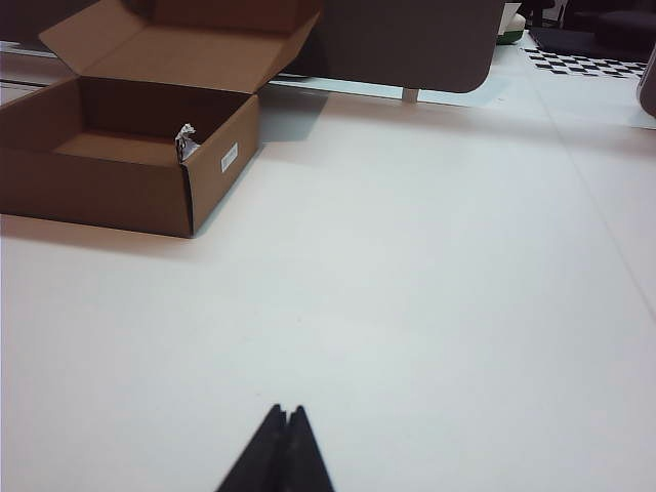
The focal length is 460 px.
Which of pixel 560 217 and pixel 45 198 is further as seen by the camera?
pixel 560 217

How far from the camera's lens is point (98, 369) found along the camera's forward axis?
264 mm

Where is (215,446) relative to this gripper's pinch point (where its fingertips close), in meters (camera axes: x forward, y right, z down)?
(0.135, -0.049, 0.062)

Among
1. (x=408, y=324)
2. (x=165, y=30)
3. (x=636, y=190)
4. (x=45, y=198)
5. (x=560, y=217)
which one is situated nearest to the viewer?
(x=408, y=324)

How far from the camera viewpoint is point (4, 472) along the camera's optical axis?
212 mm

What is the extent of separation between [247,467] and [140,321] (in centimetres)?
24.3

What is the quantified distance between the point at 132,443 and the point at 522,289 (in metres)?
0.273

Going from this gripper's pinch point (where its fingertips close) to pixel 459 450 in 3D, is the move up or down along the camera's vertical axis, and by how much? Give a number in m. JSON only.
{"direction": "down", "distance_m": 0.067}

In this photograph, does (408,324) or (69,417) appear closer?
(69,417)

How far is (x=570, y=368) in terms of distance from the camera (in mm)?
287

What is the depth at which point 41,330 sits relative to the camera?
0.931ft

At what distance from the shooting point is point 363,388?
26.4 cm

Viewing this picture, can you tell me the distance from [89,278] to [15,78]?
523mm

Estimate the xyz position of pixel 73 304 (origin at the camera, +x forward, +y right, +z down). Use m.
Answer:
(0.304, -0.169, 0.039)

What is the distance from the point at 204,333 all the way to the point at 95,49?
16.68 inches

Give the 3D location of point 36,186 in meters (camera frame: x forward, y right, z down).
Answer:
(0.362, -0.230, -0.045)

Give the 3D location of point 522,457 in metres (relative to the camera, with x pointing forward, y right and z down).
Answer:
(0.236, 0.095, 0.107)

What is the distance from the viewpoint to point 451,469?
0.228 metres

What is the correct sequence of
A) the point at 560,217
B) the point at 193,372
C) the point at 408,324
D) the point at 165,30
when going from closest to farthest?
the point at 193,372 → the point at 408,324 → the point at 560,217 → the point at 165,30

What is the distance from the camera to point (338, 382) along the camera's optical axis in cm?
26.6

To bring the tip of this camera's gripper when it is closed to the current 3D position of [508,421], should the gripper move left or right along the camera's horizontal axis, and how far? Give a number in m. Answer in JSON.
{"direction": "right", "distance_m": 0.103}

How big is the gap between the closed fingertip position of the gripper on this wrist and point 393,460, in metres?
0.156

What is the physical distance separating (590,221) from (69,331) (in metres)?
0.432

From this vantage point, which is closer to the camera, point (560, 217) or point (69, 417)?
point (69, 417)

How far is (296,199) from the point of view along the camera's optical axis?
436mm

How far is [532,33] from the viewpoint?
1.175m

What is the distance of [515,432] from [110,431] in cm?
20.8
